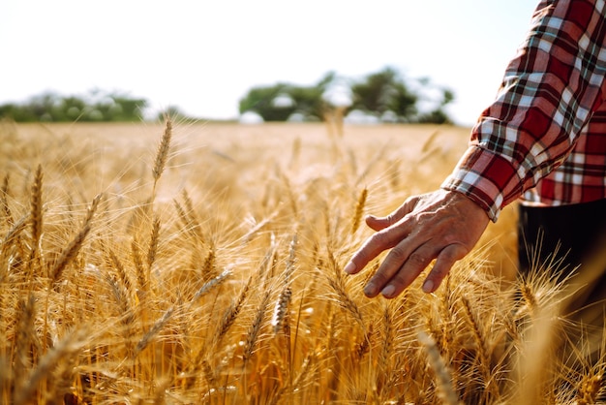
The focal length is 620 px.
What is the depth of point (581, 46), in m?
0.840
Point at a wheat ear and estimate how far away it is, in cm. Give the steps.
Position in the image: (36, 214)
Edge pixels: (30, 273), (38, 165)
Span in the image = sqrt((38 - 30)**2 + (273 - 165)**2) = 108 px
Real span ~ 12.0 cm
Distance = focal length * real span / span in the image = 620 * 12.0 / 108 = 68.9 cm
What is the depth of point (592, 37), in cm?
85.4
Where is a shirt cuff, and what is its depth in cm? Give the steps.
Position in the image: (485, 180)
Edge pixels: (457, 164), (517, 198)
Span in the image = sqrt((517 - 457)**2 + (198 - 164)**2) = 69 px
Real span ~ 8.6 cm
Distance = focal length * real span / span in the image = 620 * 8.6 / 69 = 77.3 cm
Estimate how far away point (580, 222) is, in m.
0.991
